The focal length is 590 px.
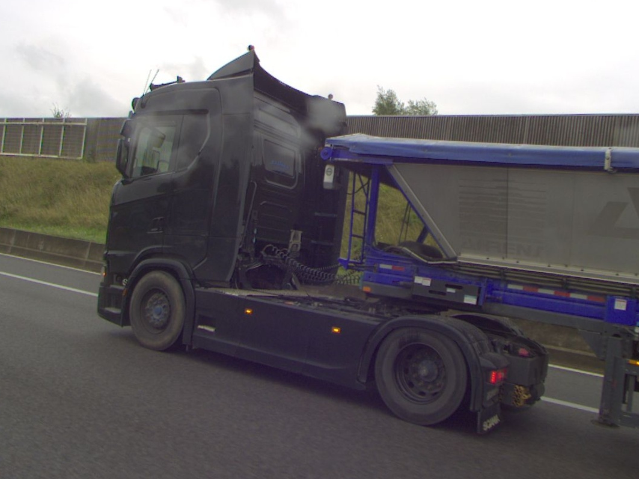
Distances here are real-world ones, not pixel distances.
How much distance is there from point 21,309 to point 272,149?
5.54m

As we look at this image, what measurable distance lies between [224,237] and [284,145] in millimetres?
1312

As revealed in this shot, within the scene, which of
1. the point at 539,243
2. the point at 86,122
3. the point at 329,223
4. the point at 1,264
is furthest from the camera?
the point at 86,122

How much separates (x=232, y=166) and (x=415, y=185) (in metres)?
2.36

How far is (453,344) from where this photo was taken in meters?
5.85

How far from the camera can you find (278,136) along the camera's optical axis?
7.00 metres

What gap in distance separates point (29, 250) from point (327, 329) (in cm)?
1938

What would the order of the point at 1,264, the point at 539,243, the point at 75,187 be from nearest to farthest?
the point at 539,243
the point at 1,264
the point at 75,187

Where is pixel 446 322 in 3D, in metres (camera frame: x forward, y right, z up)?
(6.47, 1.40, -0.87)

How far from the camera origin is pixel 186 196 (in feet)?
25.6

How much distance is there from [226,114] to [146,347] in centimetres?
318

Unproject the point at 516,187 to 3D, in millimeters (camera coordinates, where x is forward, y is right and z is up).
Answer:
(5764, 1907, 480)

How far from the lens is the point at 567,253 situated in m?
5.70

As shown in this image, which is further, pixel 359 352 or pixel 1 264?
pixel 1 264

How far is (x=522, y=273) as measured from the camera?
5983mm

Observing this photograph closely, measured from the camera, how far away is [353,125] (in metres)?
8.99

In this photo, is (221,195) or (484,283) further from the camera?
(221,195)

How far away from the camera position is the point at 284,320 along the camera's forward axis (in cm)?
671

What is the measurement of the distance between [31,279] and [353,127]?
985 cm

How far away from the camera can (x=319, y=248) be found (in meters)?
8.15

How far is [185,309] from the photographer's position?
7562 mm

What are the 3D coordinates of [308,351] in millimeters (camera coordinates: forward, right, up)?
(6532, -118, -1193)

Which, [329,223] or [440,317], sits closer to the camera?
[440,317]
